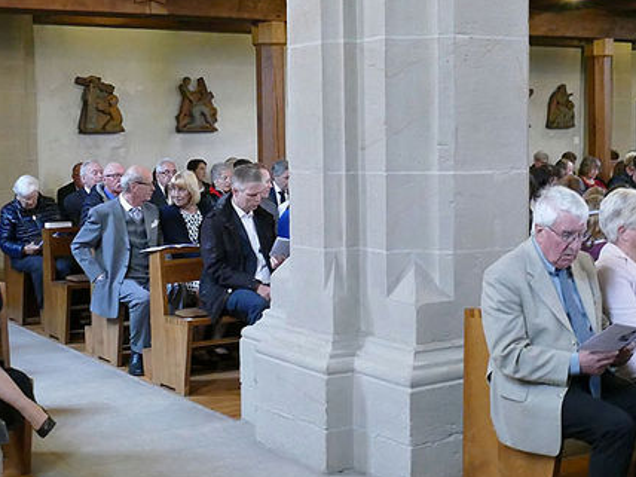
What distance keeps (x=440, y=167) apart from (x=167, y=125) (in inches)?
345

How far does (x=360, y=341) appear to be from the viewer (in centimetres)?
503

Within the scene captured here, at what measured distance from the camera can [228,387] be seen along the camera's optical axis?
6.84 meters

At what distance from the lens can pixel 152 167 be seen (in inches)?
513

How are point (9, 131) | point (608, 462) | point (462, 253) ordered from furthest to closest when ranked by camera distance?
point (9, 131) > point (462, 253) > point (608, 462)

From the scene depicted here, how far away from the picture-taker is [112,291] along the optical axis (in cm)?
748

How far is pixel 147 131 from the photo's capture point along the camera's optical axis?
13.0 metres

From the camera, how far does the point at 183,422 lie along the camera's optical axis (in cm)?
595

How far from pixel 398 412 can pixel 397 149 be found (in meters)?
1.17

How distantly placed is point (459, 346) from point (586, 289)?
0.81 metres

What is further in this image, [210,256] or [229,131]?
[229,131]

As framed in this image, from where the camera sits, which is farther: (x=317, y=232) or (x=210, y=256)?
(x=210, y=256)

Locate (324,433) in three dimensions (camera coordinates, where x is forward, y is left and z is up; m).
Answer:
(4.94, -0.03, -0.89)

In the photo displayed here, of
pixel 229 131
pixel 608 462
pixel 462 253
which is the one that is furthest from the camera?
pixel 229 131

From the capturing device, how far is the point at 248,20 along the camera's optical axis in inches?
454

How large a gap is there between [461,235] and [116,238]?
3286mm

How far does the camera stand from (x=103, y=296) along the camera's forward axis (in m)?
7.54

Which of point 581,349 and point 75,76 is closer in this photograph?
point 581,349

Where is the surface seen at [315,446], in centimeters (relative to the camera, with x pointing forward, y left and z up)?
(500, 1, -96)

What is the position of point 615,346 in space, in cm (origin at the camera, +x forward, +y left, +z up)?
(383, -106, -39)

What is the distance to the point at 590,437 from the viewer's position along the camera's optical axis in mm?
3881

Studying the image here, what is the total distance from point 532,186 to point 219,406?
376 cm

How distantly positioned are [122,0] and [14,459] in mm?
6260
